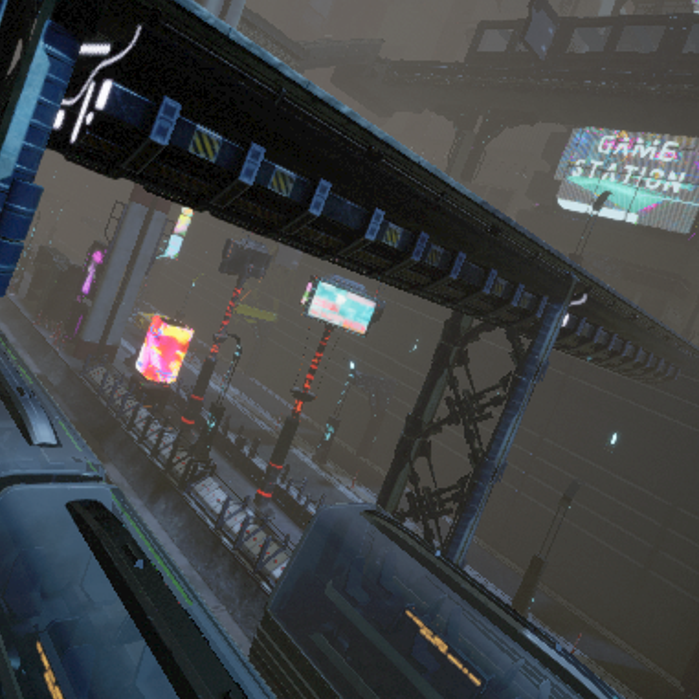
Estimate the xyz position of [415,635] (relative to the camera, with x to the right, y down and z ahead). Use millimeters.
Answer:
(1258, 5507, 12049)

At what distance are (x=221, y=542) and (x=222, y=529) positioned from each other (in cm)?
48

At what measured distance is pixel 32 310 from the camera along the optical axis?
122 feet

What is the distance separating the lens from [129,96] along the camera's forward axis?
21.1 feet

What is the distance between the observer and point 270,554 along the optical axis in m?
19.6

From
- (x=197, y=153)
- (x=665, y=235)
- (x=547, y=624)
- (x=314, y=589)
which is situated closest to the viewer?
(x=197, y=153)

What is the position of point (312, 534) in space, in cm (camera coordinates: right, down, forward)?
(-89, 422, 1407)

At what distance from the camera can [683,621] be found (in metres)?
24.3

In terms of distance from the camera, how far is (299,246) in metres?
10.4

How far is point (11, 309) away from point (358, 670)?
108ft

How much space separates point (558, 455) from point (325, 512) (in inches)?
679

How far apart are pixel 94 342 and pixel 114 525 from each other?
2521 cm

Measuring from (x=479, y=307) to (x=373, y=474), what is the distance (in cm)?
2094

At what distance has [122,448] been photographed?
2492 centimetres

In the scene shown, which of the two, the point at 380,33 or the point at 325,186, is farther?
the point at 380,33

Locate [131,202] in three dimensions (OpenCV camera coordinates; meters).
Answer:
(-11.68, -7.93, 30.37)

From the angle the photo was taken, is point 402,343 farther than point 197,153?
Yes

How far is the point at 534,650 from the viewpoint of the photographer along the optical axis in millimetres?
11074

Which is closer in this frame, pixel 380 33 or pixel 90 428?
pixel 90 428

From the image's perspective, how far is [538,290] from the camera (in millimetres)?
14874

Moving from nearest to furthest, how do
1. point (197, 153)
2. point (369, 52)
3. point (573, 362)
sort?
point (197, 153), point (573, 362), point (369, 52)

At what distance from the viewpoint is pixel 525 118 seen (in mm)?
35629

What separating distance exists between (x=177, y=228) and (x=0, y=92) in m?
46.2
